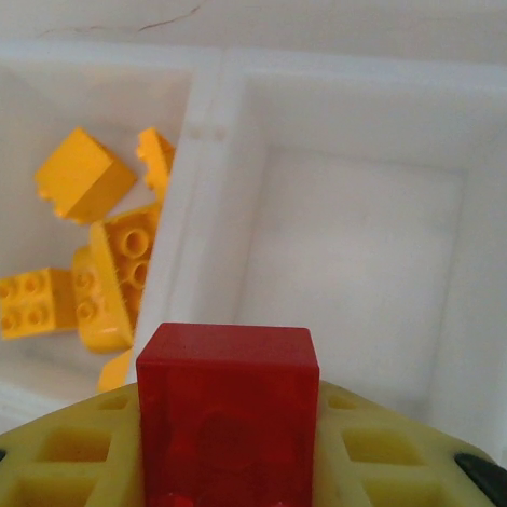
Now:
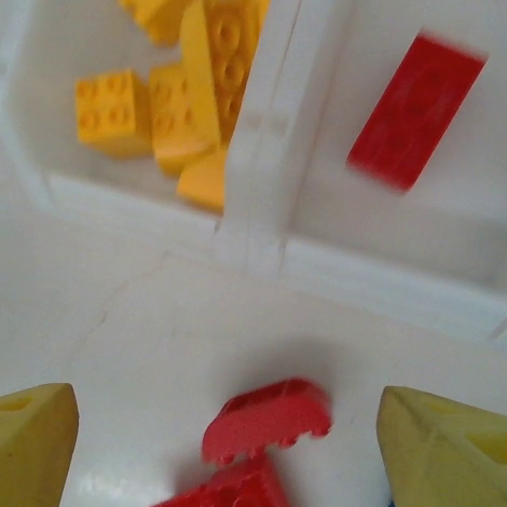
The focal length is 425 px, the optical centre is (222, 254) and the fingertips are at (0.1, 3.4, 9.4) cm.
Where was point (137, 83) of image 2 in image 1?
[57, 278]
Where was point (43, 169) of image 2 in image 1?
out of view
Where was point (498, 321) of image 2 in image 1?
out of view
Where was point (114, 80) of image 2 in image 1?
[33, 281]
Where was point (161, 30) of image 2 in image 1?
[83, 218]
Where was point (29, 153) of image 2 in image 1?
out of view
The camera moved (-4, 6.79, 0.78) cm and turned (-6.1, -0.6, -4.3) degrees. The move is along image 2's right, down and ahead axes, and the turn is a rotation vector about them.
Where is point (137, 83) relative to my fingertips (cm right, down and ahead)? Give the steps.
In image 1: (57, 278)
Lens distortion: small
Corrected for the turn = (57, 278) rotated by (6.1, 0.6, 4.3) degrees = (62, 220)
Parallax in y = 220 − 83 = 137 px
Pixels from centre = 220 − 254 = -34 px
Depth = (focal length × move down − pixels from centre × move ahead) / parallax = (425 × 6.79 − (-34) × 0.78) / 137 = (2885.75 − (-26.52)) / 137 = 2912.27 / 137 = 21.3 cm
Right of the camera = (x − centre x) × depth / focal length = (137 − 222) × 21.3 / 425 = -4.3 cm
Down from the camera = (y − centre y) × depth / focal length = (83 − 254) × 21.3 / 425 = -8.6 cm
Offset = (right, down, depth) − fingertips = (-4.3, -8.6, 21.3) − (0.1, 3.4, 9.4) = (-4.4, -12.0, 11.9) cm
Is that point where the fingertips would close? no
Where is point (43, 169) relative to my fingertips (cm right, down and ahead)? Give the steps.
In image 1: out of view, so can't triangulate
Depth by eye ≈ 20.6 cm
Right of the camera = (x − centre x) × depth / focal length = (43 − 222) × 20.6 / 425 = -8.7 cm
Down from the camera = (y − centre y) × depth / focal length = (169 − 254) × 20.6 / 425 = -4.1 cm
Offset = (right, down, depth) − fingertips = (-8.7, -4.1, 20.6) − (0.1, 3.4, 9.4) = (-8.8, -7.5, 11.2) cm
Is that point where the fingertips would close? no
